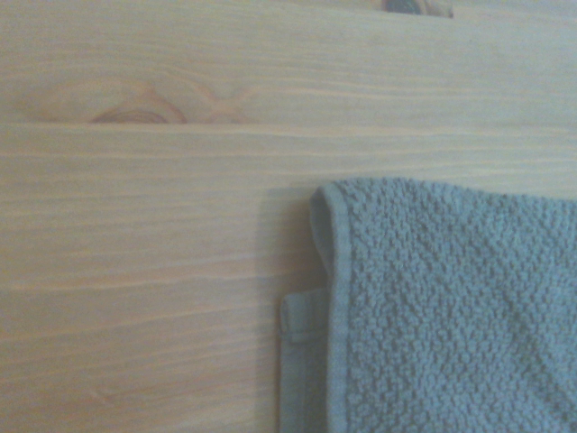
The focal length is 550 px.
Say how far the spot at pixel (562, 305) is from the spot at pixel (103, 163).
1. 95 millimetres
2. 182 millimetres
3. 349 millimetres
2
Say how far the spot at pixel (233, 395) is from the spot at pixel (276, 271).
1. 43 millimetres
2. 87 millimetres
1
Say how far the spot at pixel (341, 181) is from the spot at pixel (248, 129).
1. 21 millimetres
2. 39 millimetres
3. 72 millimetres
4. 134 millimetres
2
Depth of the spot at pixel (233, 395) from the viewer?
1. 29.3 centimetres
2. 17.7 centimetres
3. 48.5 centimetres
2
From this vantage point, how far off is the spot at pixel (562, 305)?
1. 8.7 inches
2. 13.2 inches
1
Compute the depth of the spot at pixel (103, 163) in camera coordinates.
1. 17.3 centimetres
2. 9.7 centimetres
1
